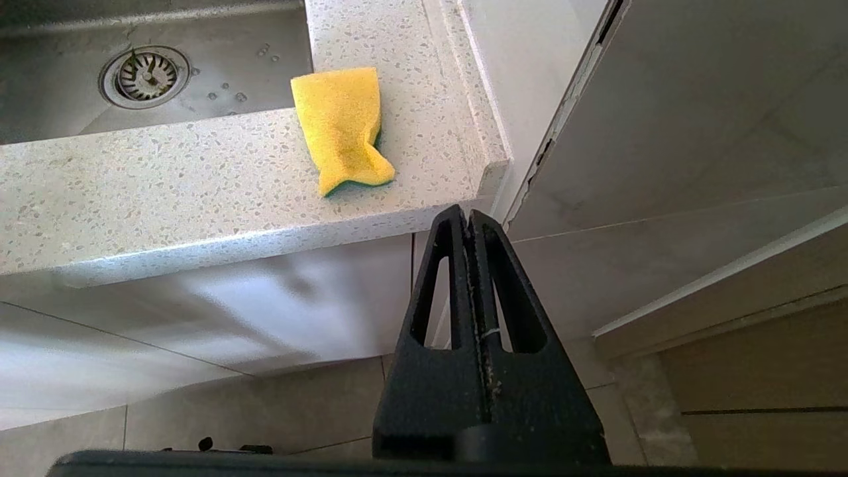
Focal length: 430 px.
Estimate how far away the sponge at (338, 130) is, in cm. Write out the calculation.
Real span ~ 5.0 cm
Edges: (305, 137), (381, 123)
Span in pixels = sqrt((381 - 305)**2 + (137 - 123)**2) = 77 px
Distance = focal length * real span / span in pixels = 430 * 5.0 / 77 = 27.9 cm
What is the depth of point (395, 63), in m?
0.316
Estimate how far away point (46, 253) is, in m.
0.247
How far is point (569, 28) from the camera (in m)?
0.178
